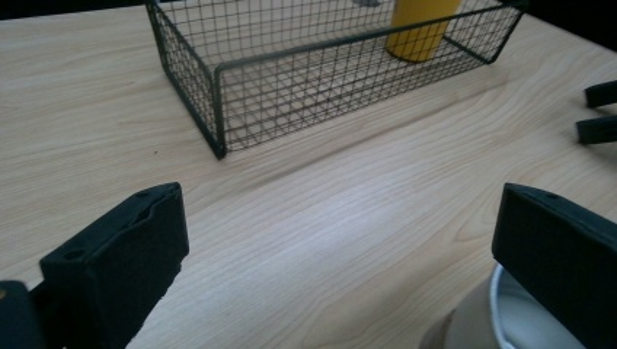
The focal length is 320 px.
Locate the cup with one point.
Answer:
(469, 330)

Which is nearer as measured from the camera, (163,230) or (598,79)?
(163,230)

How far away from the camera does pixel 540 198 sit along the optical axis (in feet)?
0.237

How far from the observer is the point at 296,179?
0.245 m

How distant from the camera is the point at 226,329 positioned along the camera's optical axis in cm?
17.1

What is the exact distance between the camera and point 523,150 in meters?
0.294

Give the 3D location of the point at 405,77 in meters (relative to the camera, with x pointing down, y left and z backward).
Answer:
(-0.109, -0.112, -0.357)

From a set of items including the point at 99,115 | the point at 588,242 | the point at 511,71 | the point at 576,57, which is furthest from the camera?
the point at 576,57

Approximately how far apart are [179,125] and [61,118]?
9.7cm

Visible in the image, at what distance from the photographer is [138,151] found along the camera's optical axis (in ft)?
0.807

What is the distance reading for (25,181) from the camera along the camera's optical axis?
218mm

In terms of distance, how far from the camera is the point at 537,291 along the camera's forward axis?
0.073m

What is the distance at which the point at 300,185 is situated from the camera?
0.241 m

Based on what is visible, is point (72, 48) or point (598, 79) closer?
point (72, 48)

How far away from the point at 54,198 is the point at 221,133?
12.0cm

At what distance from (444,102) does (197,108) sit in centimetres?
25.1

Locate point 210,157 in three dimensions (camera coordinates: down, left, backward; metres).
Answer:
(-0.013, 0.077, -0.250)

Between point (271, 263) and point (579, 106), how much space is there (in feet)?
1.289
